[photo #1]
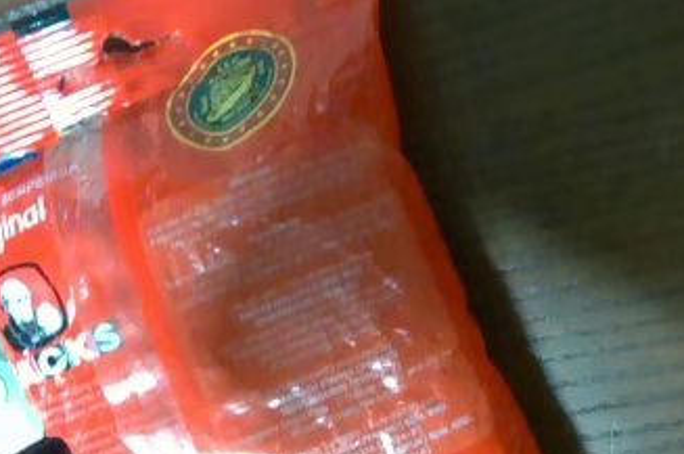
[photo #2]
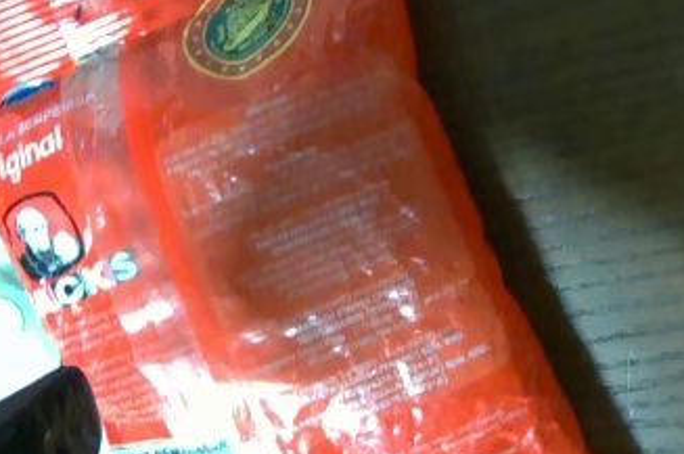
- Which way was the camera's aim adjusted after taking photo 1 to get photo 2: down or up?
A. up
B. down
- B. down
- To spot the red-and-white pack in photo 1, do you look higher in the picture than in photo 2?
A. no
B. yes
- A. no
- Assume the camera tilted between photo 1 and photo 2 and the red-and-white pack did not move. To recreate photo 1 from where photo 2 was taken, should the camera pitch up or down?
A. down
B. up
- B. up
